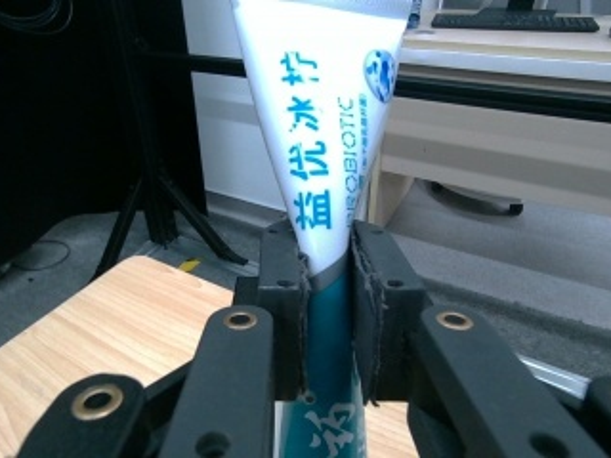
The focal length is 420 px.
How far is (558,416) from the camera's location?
0.170ft

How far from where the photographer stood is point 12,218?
132.9cm

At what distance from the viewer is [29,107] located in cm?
123.0

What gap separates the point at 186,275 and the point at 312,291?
1.548 ft

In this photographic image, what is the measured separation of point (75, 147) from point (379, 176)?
1.063 meters

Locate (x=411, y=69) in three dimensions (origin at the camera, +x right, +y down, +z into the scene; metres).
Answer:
(0.273, -0.413, 1.085)

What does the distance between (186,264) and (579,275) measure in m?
1.362

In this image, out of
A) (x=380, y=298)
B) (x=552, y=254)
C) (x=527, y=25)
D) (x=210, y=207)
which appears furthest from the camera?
(x=210, y=207)

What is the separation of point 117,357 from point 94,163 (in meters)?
1.278

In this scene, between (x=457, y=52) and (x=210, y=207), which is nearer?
(x=457, y=52)

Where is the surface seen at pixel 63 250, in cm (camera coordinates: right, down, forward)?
(-93.6, 8.5, 155.8)

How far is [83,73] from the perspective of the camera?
1.324 metres

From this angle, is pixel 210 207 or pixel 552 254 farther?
pixel 210 207

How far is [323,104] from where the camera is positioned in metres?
0.090

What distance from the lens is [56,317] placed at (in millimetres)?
473

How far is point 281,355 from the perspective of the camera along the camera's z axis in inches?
3.11

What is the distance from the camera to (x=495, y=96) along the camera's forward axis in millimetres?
849

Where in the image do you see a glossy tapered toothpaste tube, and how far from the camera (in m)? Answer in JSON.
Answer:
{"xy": [325, 144], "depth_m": 0.091}
